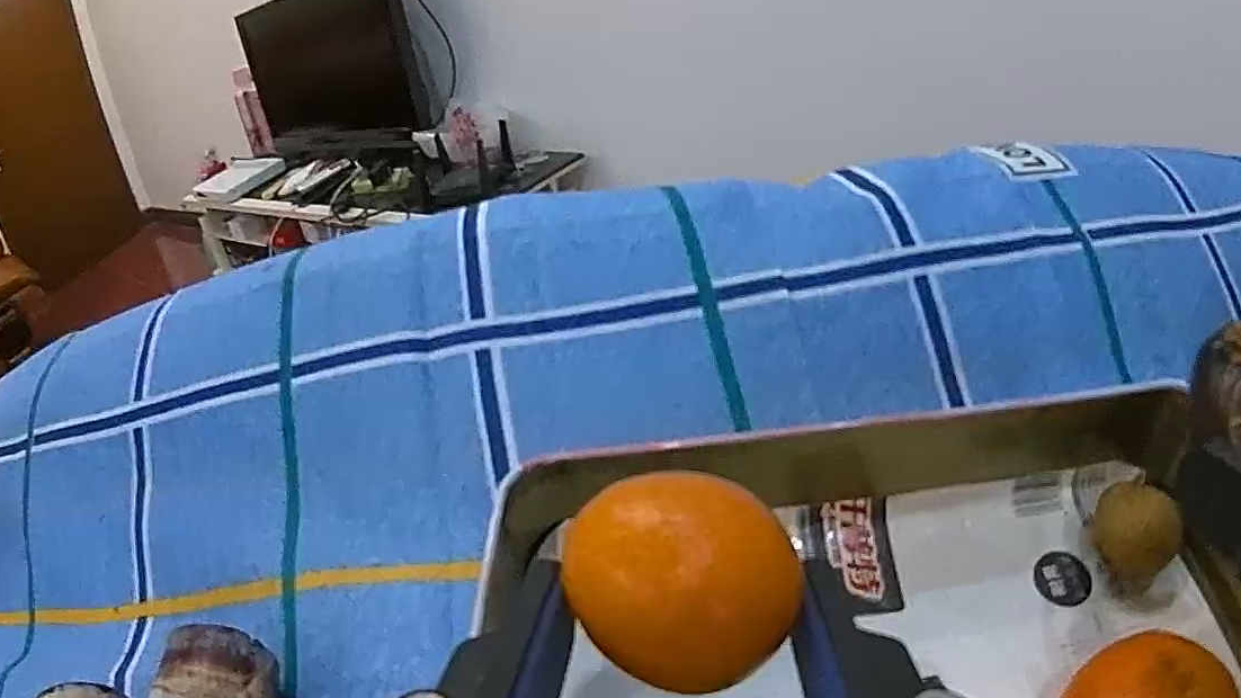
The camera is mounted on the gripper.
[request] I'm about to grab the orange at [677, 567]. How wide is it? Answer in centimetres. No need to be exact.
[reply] 4
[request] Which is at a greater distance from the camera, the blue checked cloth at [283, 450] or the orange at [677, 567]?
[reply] blue checked cloth
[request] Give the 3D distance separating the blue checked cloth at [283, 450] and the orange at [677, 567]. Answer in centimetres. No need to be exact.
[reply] 18
